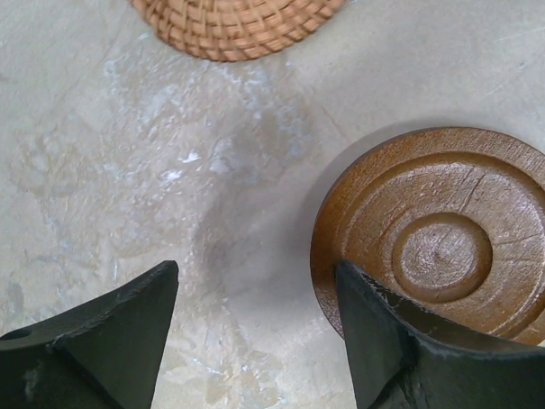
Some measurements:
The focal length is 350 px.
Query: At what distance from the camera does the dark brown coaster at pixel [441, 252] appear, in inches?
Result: 5.7 inches
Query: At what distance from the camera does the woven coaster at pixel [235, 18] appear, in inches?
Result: 5.4 inches
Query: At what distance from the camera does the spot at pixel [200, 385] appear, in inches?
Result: 7.3 inches
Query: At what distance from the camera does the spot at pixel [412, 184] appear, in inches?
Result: 5.5 inches
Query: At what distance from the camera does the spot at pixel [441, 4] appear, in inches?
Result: 5.2 inches
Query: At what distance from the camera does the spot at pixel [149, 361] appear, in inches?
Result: 4.4 inches
